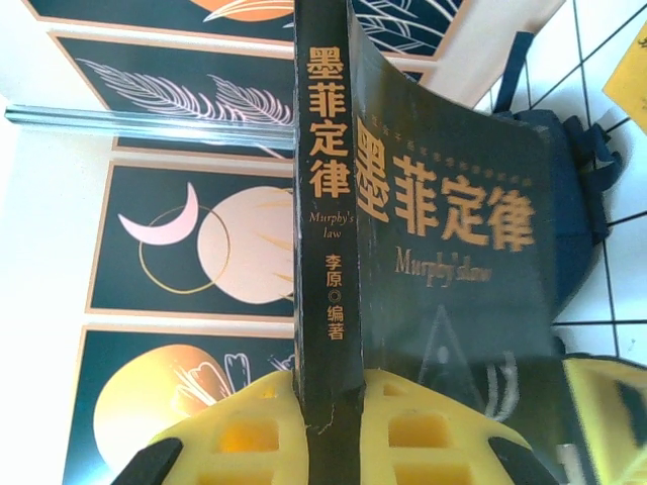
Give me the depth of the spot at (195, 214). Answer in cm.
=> 85.1 centimetres.
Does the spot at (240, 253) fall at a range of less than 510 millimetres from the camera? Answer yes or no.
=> no
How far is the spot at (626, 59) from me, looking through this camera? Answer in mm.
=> The spot at (626, 59) sits about 386 millimetres away.
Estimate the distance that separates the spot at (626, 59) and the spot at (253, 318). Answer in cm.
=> That's roughly 70.0 centimetres.
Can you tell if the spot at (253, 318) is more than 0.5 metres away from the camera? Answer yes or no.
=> yes
